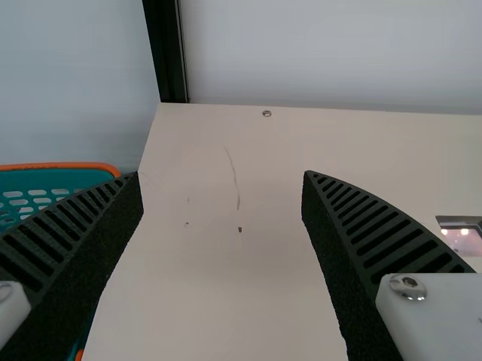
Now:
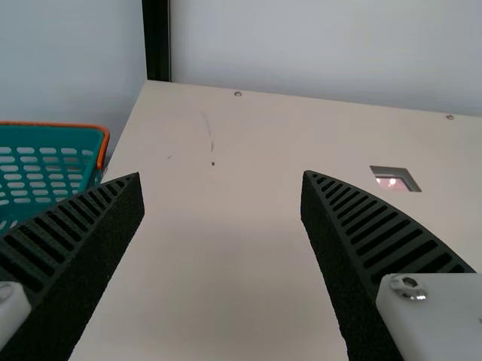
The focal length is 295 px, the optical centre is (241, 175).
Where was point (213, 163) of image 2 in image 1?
[240, 229]
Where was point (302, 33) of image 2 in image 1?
[346, 31]
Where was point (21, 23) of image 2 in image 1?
[15, 48]
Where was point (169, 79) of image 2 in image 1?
[186, 98]
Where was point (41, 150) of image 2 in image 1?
[53, 191]
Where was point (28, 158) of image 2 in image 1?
[42, 199]
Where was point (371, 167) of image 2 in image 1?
[438, 217]
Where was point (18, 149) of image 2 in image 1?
[29, 192]
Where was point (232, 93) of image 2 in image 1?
[260, 113]
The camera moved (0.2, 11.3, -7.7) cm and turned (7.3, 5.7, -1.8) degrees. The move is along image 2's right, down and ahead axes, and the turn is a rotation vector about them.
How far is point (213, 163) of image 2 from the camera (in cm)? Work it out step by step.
In image 1: (240, 229)
Lens distortion: small
Without the rotation = (240, 229) rotated by (-7.3, -5.7, 1.8) degrees = (208, 269)
Shift in y = 269 - 163 = 106 px
Pixels from centre = 269 - 175 = 94 px
Depth = (focal length × move down - pixels from centre × move ahead) / shift = (295 × 11.3 - 94 × (-7.7)) / 106 = (3333.5 - (-723.8)) / 106 = 4057.3 / 106 = 38.3 cm
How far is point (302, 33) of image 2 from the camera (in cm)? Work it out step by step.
In image 1: (346, 31)
Lens distortion: small
Without the rotation = (346, 31) rotated by (-7.3, -5.7, 1.8) degrees = (313, 81)
Shift in y = 81 - 33 = 48 px
Pixels from centre = 81 - 175 = -94 px
Depth = (focal length × move down - pixels from centre × move ahead) / shift = (295 × 11.3 - (-94) × (-7.7)) / 48 = (3333.5 - 723.8) / 48 = 2609.7 / 48 = 54.4 cm
